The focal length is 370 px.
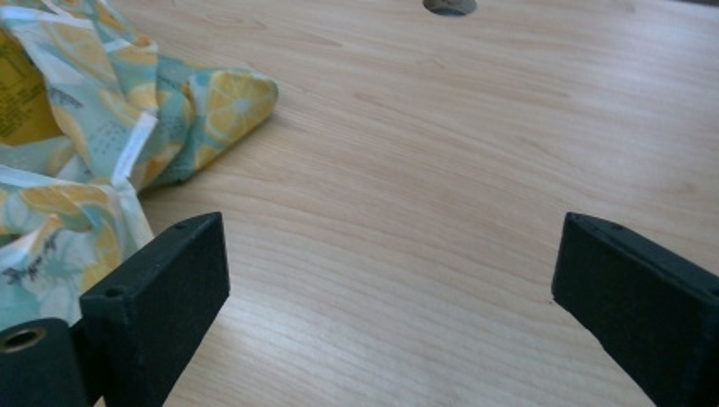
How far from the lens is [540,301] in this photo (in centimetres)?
17.2

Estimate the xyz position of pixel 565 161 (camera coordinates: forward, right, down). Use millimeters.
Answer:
(225, 128, -26)

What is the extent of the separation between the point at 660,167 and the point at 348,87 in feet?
0.676

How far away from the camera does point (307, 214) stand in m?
0.202

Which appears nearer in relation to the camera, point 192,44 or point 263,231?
point 263,231

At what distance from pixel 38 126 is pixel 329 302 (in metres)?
0.207

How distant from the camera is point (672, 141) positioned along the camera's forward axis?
0.236 m

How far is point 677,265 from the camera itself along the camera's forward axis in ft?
0.219

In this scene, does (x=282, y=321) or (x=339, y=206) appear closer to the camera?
(x=282, y=321)

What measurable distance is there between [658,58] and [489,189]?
21.2cm

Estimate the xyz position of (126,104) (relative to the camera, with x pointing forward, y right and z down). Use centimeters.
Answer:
(19.2, -12.2, -5.3)

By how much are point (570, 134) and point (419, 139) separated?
10.0 centimetres

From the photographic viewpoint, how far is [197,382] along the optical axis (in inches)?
5.97

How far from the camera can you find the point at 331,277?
0.180m

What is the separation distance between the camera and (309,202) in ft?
0.676

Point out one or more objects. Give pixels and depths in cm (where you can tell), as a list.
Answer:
- cloth (102, 144): 18.0 cm
- grommet (450, 5)

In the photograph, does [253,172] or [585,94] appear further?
[585,94]

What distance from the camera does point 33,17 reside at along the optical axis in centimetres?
19.3
